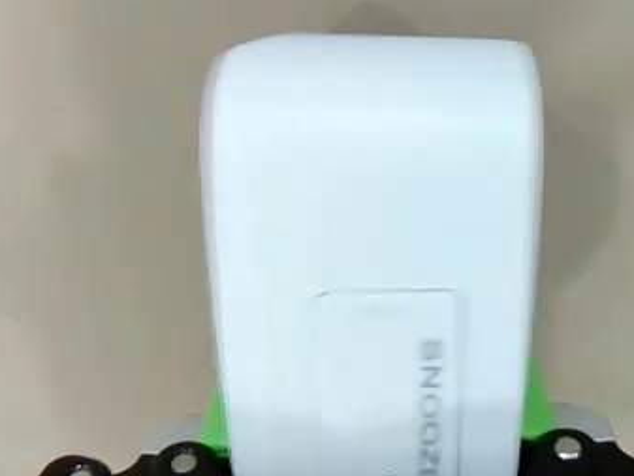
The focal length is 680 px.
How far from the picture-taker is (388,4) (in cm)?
15.7

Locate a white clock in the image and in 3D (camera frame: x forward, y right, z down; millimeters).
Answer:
(367, 271), at (94, 7, 5)

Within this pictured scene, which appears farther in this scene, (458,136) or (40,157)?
(40,157)

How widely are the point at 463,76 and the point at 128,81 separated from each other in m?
0.101

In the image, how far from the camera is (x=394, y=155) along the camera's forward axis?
9.0cm

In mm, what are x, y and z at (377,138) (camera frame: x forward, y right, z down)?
(90, 8, -13)

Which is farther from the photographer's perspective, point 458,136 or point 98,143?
point 98,143

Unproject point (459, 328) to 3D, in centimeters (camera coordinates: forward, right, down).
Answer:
(9.6, 2.0, 1.3)

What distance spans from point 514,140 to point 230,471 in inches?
2.79

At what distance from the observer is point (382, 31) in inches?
6.28

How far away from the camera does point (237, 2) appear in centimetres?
15.8

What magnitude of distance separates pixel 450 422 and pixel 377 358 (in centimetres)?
1.6

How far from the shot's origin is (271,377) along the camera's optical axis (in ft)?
0.328

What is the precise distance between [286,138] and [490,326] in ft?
0.130

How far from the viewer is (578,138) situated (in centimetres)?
16.5

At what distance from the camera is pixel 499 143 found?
90mm

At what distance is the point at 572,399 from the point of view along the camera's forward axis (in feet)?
0.608
